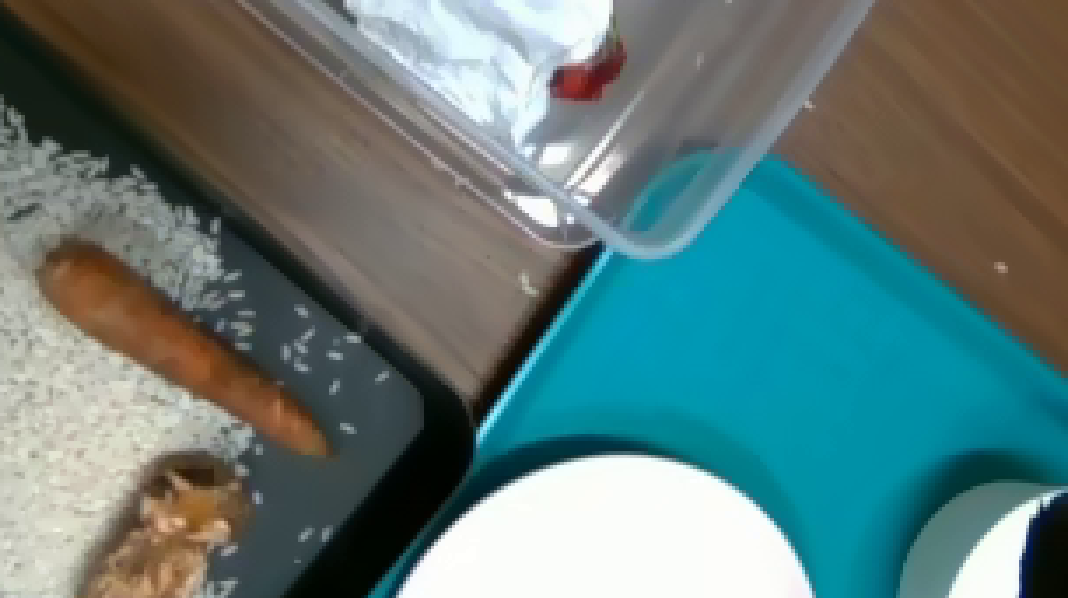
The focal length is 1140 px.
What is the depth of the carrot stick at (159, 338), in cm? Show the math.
True span ≈ 12.0 cm
Edges: (48, 255), (317, 457)
Span in the image = √((317 - 48)² + (457 - 255)²) = 336 px
Depth = focal length × true span / span in the image = 1140 × 12.0 / 336 = 40.7 cm
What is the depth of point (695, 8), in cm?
46.2
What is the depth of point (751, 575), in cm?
46.0
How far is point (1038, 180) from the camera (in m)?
0.51
